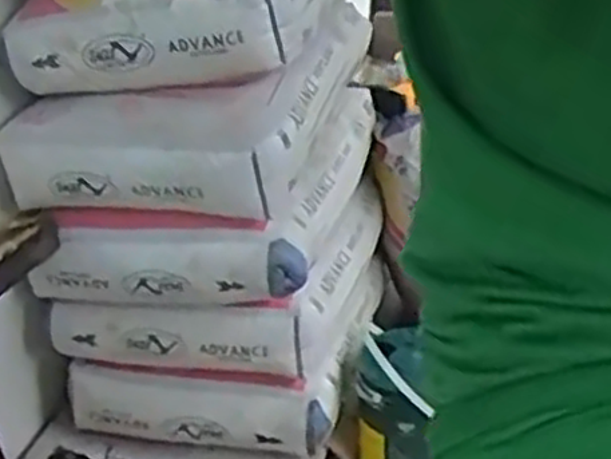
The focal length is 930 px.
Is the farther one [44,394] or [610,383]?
[44,394]

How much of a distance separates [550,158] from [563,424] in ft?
0.255

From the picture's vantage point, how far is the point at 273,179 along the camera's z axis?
1118 mm

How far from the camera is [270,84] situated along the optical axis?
1.113 m

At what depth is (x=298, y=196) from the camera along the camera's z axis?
118.9 centimetres

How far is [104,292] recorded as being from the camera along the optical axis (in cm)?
123.0

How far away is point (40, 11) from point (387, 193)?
666 millimetres

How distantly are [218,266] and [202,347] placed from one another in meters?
0.151

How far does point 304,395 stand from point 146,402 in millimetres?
221

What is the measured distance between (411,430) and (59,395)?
53.8cm

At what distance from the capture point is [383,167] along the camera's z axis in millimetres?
1522

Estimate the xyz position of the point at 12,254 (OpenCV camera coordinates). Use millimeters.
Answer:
(-345, 29, 1119)

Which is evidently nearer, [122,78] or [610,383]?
[610,383]

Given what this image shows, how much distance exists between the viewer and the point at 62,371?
4.710 feet

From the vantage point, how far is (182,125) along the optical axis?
1.084 meters

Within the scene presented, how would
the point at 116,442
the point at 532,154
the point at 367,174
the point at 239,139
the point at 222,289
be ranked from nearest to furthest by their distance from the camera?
the point at 532,154 → the point at 239,139 → the point at 222,289 → the point at 116,442 → the point at 367,174

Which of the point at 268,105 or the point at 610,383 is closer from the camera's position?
the point at 610,383

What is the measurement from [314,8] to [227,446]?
610 millimetres

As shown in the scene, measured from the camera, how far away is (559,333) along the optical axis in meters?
0.281

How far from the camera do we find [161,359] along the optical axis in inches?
50.79

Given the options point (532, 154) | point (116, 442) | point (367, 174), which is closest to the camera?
point (532, 154)

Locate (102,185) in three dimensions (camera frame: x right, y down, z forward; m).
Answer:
(-0.244, -0.054, 1.130)

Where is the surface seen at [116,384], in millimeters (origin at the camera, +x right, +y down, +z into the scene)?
(-263, 215, 1334)
